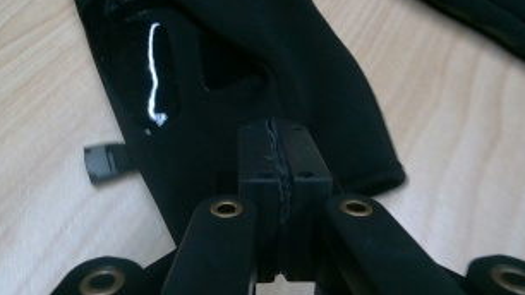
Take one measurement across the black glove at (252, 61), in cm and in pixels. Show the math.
Real size ≈ 9.2 cm
Edges: (114, 113), (331, 32)
Size in the image = √((331 − 114)² + (113 − 32)²) = 232 px
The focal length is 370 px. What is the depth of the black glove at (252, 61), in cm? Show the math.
Distance from the camera = focal length × real size / size in the image = 370 × 9.2 / 232 = 14.7 cm
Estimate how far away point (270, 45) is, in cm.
14.1
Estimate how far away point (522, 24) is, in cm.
16.2
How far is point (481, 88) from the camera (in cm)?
16.2
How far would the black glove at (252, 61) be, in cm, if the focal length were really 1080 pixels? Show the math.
Distance from the camera = focal length × real size / size in the image = 1080 × 9.2 / 232 = 42.8 cm
